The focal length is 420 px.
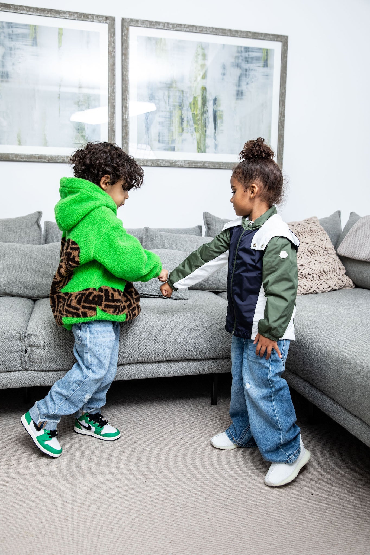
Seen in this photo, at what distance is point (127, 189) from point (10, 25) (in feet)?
5.29

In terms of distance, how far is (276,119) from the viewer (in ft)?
9.57

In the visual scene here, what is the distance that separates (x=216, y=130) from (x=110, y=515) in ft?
7.68

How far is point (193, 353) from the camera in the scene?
1.83 metres

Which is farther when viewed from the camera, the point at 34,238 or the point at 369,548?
the point at 34,238

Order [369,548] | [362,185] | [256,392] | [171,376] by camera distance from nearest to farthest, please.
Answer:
[369,548]
[256,392]
[171,376]
[362,185]

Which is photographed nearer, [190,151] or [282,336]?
[282,336]

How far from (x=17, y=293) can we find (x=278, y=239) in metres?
1.35

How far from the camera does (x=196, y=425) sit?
1.76m

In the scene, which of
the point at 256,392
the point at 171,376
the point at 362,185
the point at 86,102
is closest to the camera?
the point at 256,392

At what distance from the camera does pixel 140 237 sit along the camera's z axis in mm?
2471

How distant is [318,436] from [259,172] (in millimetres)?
1056

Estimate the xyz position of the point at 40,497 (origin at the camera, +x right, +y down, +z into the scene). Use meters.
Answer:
(-0.44, 0.68, 1.30)

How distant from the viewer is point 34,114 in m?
2.56

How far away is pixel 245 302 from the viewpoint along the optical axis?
1397 mm

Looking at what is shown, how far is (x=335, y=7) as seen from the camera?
2910 millimetres

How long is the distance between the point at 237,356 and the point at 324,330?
1.22 feet

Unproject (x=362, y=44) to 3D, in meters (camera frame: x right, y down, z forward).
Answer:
(1.25, -1.65, 2.99)

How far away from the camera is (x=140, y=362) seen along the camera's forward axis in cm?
180

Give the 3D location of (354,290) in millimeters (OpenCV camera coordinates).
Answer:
(955, 74, 2381)

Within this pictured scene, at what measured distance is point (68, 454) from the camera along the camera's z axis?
60.4 inches

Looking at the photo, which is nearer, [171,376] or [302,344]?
[302,344]

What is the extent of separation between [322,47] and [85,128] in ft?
5.68
